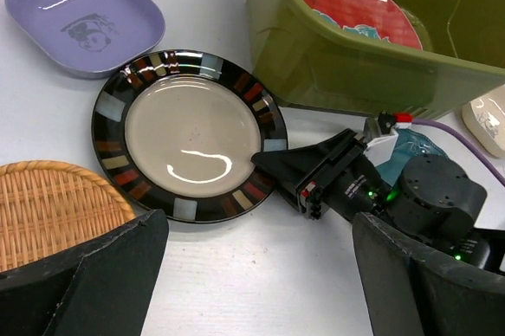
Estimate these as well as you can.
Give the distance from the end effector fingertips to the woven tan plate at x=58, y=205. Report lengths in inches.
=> 10.5 in
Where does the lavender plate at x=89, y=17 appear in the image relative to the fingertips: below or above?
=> above
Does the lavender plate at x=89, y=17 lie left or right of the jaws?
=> left
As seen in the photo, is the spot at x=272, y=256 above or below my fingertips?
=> below
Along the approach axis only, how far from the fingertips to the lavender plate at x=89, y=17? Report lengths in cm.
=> 33.9 cm
